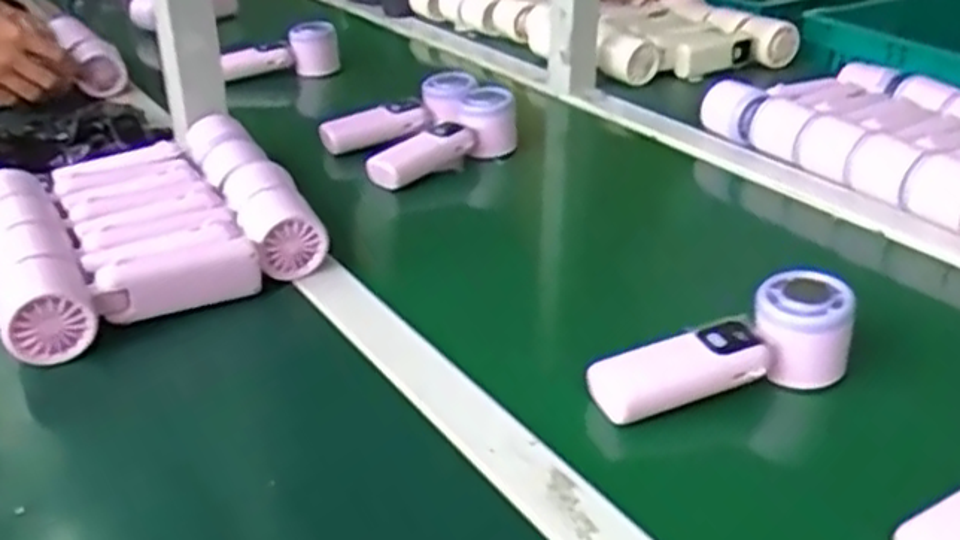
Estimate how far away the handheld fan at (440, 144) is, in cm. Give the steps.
Opposite edges: (365, 161), (516, 113)
Real size ≈ 15.3 cm
Size in pixels = √((516 - 365)² + (161 - 113)²) = 158 px
Focal length ≈ 910 px
Depth = focal length × real size / size in pixels = 910 × 15.3 / 158 = 88.1 cm
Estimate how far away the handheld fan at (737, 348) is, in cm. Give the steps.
Opposite edges: (586, 370), (854, 321)
Real size ≈ 16.7 cm
Size in pixels = √((854 - 586)² + (370 - 321)²) = 272 px
Depth = focal length × real size / size in pixels = 910 × 16.7 / 272 = 55.9 cm
